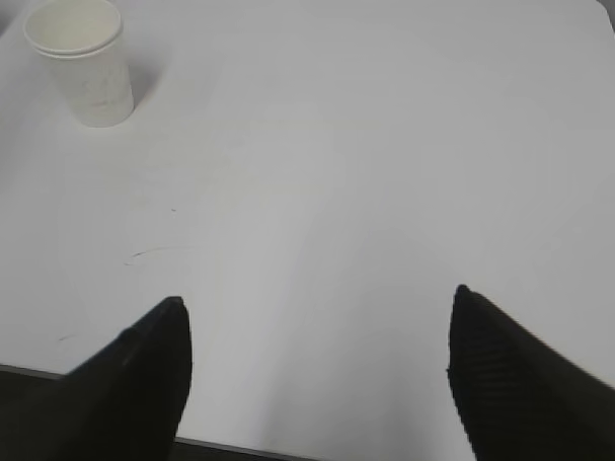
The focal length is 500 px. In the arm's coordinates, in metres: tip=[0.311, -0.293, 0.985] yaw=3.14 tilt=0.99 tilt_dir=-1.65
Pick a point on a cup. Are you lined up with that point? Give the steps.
Cup: pixel (84, 63)
Where the gripper would land, going straight down: (277, 458)
Offset right in the image ≈ -0.157 m
Offset up in the image ≈ 0.271 m
Image right, in the arm's axes = (cos(yaw), sin(yaw)) = (cos(3.14), sin(3.14)) = (-1.000, 0.002)
Image up, in the arm's axes = (-sin(yaw), cos(yaw)) = (-0.002, -1.000)
Move = offset right × image right + offset up × image up = -0.157 × (-1.000, 0.002) + 0.271 × (-0.002, -1.000) = (0.156, -0.271) m
Target = tip + move = (0.311, -0.293) + (0.156, -0.271) = (0.467, -0.564) m
Distance to move = √(0.156² + (-0.271)²) = 0.313 m
Lined up (within 0.02 m)? 0.313 ≥ 0.02, so no
